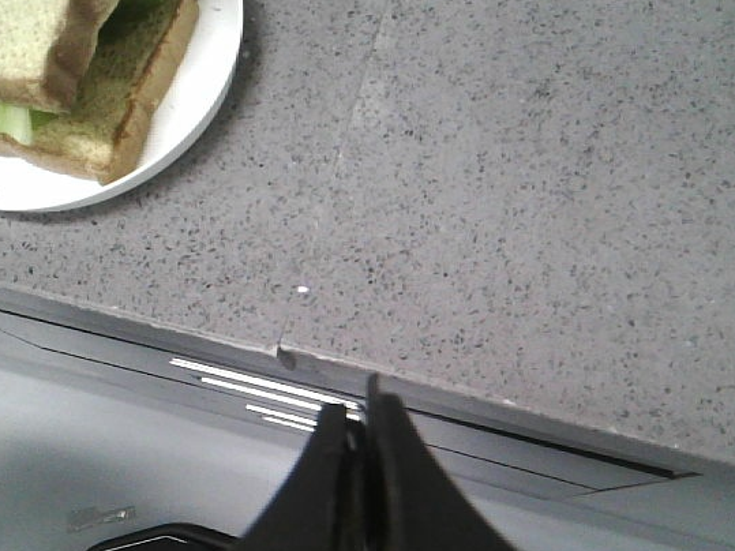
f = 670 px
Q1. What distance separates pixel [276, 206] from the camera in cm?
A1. 30.1cm

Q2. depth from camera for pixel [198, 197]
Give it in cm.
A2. 30.6cm

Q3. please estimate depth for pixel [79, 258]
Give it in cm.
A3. 30.1cm

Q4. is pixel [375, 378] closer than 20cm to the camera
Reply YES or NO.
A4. NO

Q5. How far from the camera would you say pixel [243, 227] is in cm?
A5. 29.9cm

